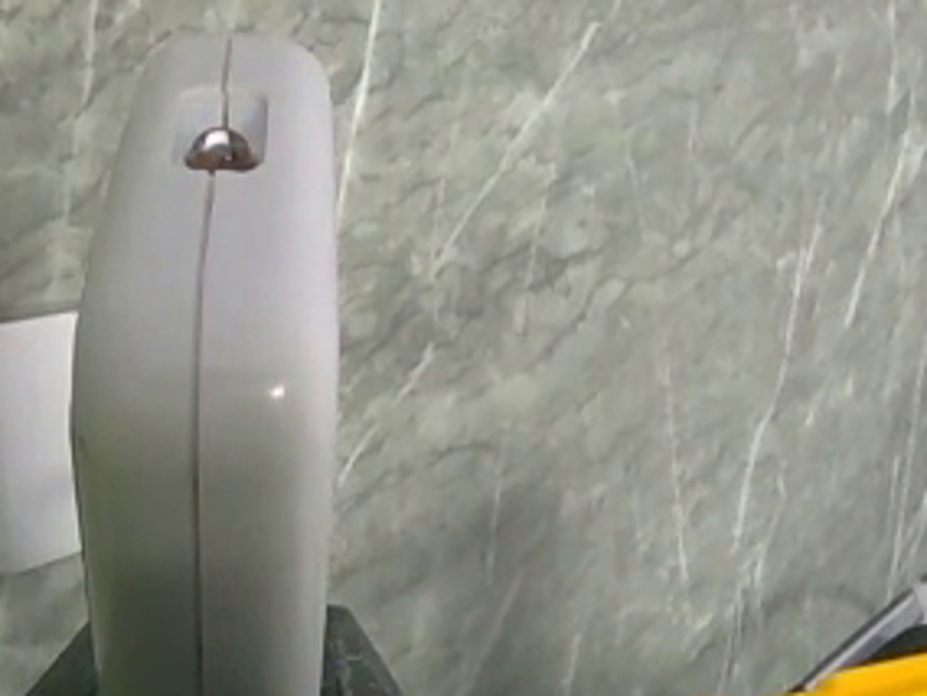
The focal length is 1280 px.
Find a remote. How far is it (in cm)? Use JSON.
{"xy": [200, 439], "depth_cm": 7.7}
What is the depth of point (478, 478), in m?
0.353
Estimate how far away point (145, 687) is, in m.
0.090
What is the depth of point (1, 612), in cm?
25.9
